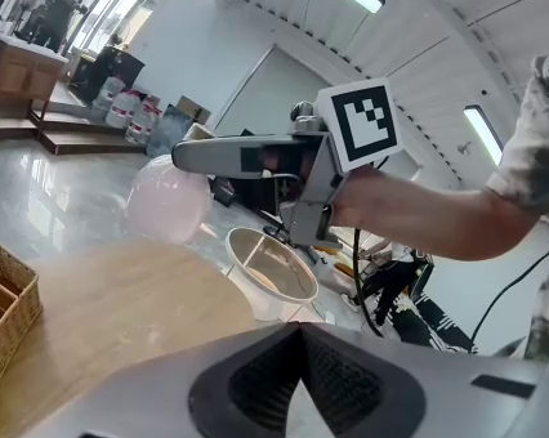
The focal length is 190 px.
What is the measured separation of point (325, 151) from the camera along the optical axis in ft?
0.458

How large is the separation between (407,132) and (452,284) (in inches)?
110.36

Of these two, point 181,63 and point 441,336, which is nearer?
point 441,336

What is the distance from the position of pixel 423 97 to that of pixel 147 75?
14.945 feet

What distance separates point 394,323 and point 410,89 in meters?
3.595

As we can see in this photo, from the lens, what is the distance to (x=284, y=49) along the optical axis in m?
2.816

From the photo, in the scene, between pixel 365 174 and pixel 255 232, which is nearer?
pixel 365 174

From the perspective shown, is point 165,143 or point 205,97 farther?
point 205,97

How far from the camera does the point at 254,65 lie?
2.828 meters

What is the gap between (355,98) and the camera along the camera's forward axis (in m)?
0.125

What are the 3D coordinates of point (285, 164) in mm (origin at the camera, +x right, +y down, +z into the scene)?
(8, -44, 153)

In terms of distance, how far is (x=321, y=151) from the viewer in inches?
5.49

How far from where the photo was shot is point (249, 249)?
4.381 ft

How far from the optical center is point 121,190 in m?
1.599

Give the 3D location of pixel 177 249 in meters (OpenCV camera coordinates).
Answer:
(-0.361, 0.110, 0.687)

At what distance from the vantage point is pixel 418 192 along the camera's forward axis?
0.174 meters

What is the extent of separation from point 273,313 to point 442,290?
127.31 inches
